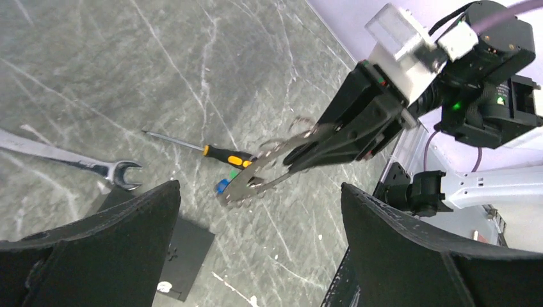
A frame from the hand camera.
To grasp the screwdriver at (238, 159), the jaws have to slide left.
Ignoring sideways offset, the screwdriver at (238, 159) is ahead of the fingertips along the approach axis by 20.6cm.
